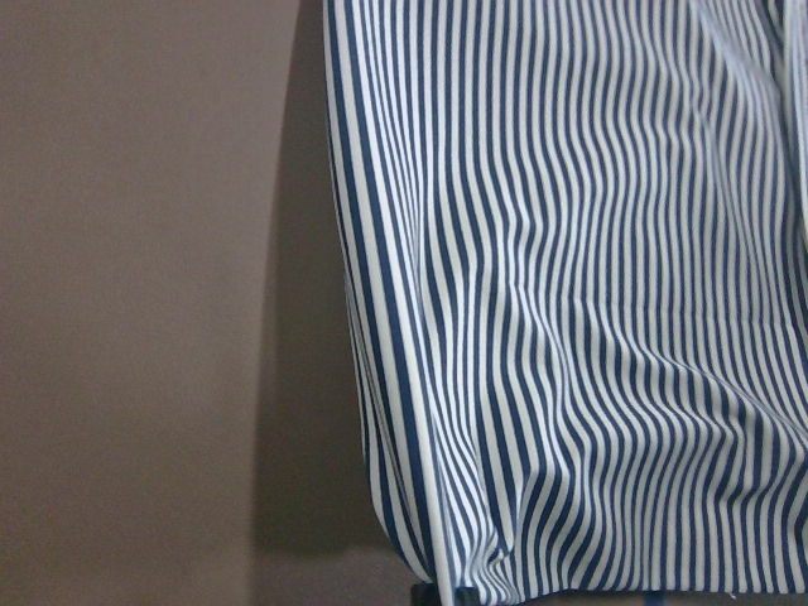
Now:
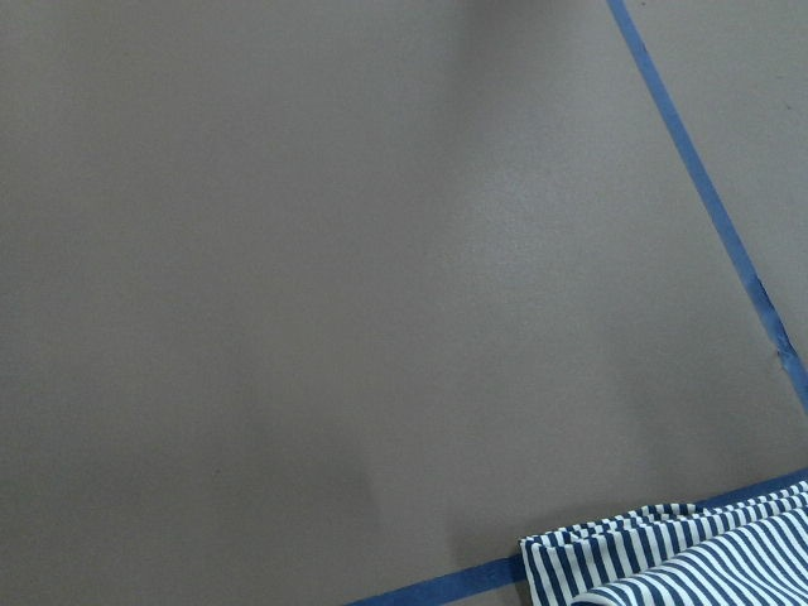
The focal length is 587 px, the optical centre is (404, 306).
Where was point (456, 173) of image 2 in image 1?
out of view
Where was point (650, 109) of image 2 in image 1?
out of view
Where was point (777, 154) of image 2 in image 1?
out of view
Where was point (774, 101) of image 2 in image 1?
out of view
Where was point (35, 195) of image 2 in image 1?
out of view
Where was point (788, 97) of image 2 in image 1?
out of view
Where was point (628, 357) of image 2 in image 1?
out of view
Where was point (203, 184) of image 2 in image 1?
out of view
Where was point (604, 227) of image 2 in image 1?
out of view
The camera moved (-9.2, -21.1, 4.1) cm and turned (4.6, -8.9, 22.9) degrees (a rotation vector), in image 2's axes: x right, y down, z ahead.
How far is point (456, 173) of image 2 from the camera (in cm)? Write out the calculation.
Same point in image 1: out of view, so can't triangulate
Depth ~ 29.7 cm
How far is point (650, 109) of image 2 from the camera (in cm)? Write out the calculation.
Same point in image 1: out of view, so can't triangulate
Depth ~ 32.2 cm
